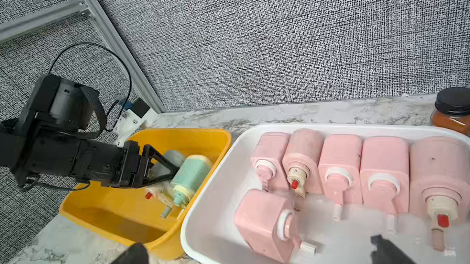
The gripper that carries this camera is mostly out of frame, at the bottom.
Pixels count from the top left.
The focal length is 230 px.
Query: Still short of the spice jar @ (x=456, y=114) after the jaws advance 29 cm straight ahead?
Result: no
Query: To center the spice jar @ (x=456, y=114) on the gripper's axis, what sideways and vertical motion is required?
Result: 0.247 m right, 0.029 m down
